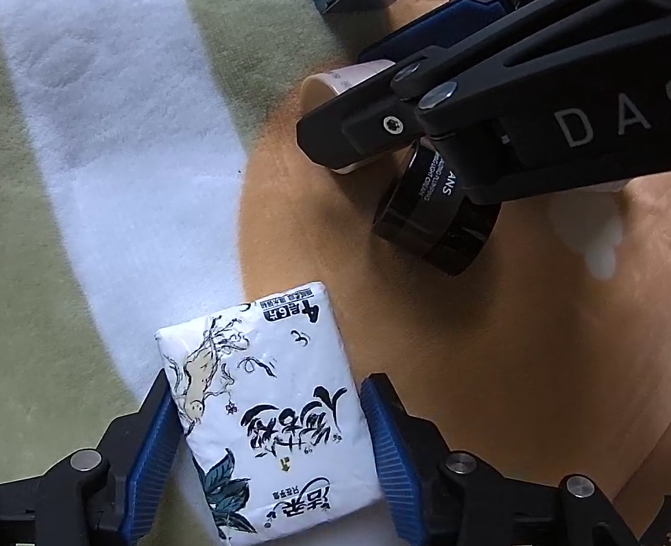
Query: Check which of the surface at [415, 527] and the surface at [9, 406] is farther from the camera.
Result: surface at [9, 406]
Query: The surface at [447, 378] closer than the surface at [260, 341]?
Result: nope
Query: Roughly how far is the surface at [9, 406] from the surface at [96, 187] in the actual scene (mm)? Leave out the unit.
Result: 73
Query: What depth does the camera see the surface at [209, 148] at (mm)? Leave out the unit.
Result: 127
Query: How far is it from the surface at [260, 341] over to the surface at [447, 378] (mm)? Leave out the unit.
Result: 67
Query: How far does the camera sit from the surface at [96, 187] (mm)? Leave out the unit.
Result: 114
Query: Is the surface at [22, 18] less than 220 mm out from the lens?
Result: yep
